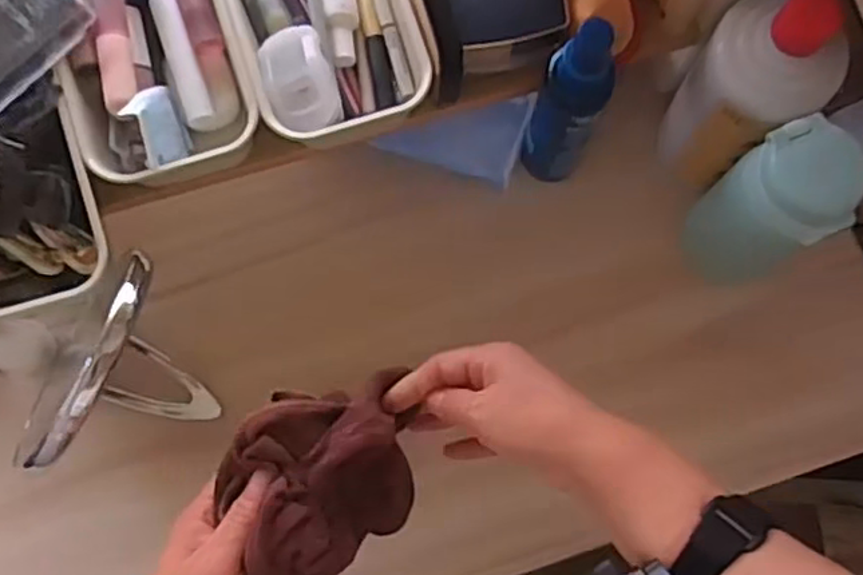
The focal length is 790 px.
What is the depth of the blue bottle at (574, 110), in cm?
48.8
